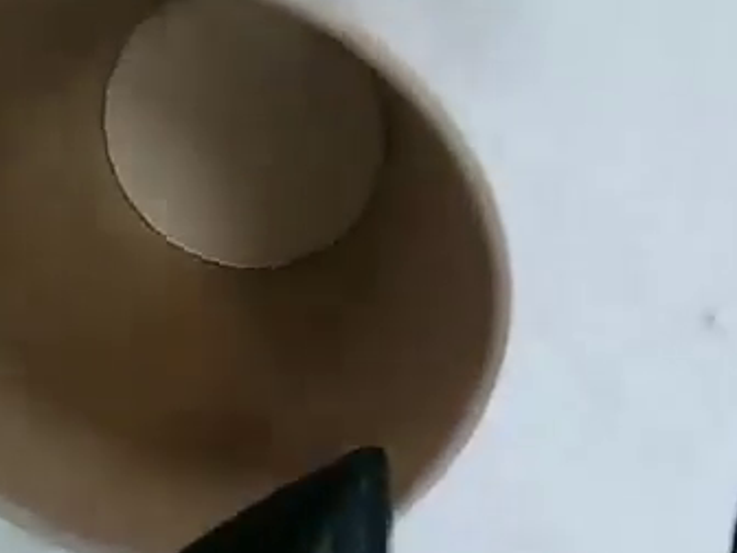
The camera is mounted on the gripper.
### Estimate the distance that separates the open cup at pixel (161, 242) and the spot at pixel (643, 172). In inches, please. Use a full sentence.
As the crow flies, the open cup at pixel (161, 242) to the spot at pixel (643, 172) is 3.8 in.

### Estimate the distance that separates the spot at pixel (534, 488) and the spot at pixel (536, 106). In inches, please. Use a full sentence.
As the crow flies, the spot at pixel (534, 488) to the spot at pixel (536, 106) is 3.3 in.

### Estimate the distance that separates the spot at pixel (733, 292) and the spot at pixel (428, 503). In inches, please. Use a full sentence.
As the crow flies, the spot at pixel (733, 292) to the spot at pixel (428, 503) is 3.2 in.

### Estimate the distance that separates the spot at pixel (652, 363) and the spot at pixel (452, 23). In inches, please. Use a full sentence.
As the crow flies, the spot at pixel (652, 363) to the spot at pixel (452, 23) is 3.1 in.

